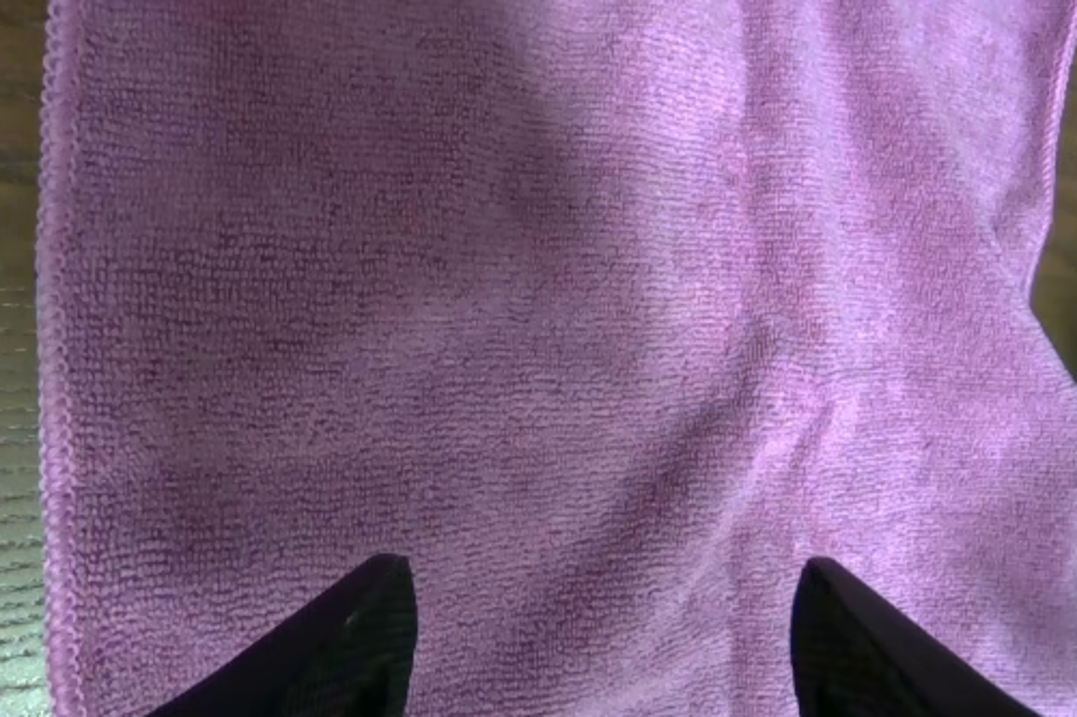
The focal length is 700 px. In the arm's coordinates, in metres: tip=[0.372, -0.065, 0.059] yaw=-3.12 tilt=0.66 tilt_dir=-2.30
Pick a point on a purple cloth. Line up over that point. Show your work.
Purple cloth: pixel (541, 240)
Spot straight below the gripper: (448, 496)
Offset right in the image ≈ 0.021 m
Offset up in the image ≈ 0.059 m
Image right, in the arm's axes = (cos(yaw), sin(yaw)) = (cos(-3.12), sin(-3.12)) = (-1.000, -0.022)
Image up, in the arm's axes = (-sin(yaw), cos(yaw)) = (0.022, -1.000)
Move = offset right × image right + offset up × image up = 0.021 × (-1.000, -0.022) + 0.059 × (0.022, -1.000) = (-0.020, -0.059) m
New position = tip + move = (0.372, -0.065) + (-0.020, -0.059) = (0.352, -0.124) m
Length of the move = √((-0.020)² + (-0.059)²) = 0.062 m
Already lined up (within 0.02 m)? 0.062 ≥ 0.02, so no
